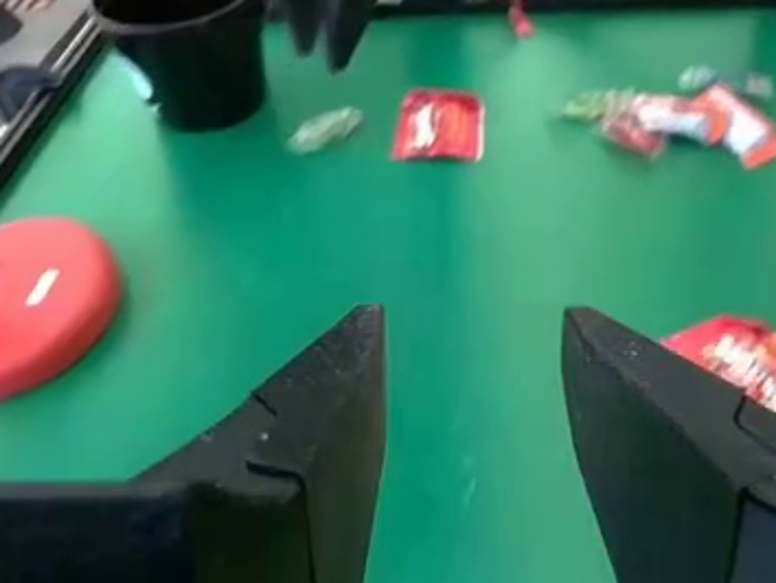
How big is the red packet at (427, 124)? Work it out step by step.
Physical size ≈ 7.4 cm
Opposite edges: (397, 124), (483, 124)
Size in pixels = 483 - 397 = 86 px
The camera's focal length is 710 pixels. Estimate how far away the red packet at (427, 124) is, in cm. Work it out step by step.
Depth = focal length * physical size / size in pixels = 710 * 7.4 / 86 = 61.1 cm
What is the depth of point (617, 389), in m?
0.083
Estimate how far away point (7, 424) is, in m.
0.442
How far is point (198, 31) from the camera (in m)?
0.563
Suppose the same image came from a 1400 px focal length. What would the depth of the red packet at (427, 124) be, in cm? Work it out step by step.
Depth = focal length * physical size / size in pixels = 1400 * 7.4 / 86 = 120.5 cm
